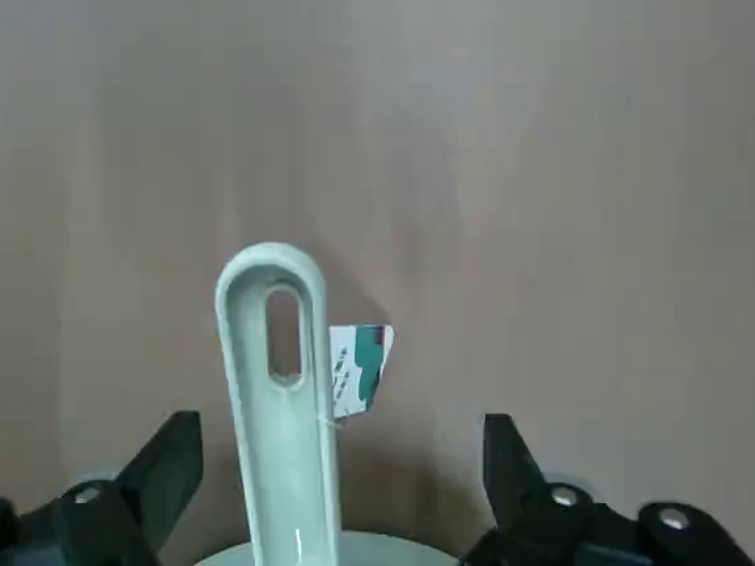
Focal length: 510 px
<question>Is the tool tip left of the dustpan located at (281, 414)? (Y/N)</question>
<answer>N</answer>
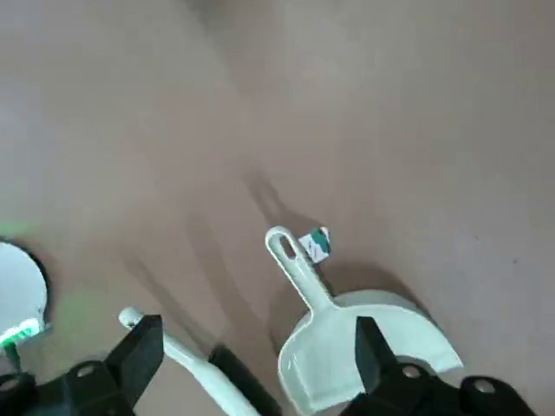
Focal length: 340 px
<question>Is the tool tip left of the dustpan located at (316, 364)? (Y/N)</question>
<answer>Y</answer>
